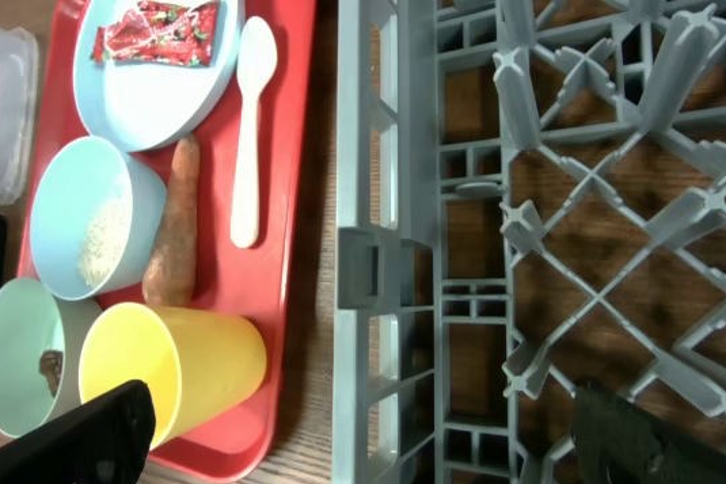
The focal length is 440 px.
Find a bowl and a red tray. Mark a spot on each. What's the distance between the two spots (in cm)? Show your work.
Bowl: pixel (97, 180), depth ≈ 34.5 cm
Red tray: pixel (220, 452), depth ≈ 29.3 cm
Offset across the image ≈ 22.1 cm
Depth offset = 34.5 - 29.3 = 5.2 cm
Total distance = sqrt(offset across the image^2 + depth offset^2) = sqrt(22.1^2 + 5.2^2) = 22.7 cm
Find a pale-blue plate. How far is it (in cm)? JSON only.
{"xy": [144, 101], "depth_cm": 36.2}
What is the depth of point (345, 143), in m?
0.164
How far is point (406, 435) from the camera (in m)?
0.196
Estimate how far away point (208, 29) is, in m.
0.327
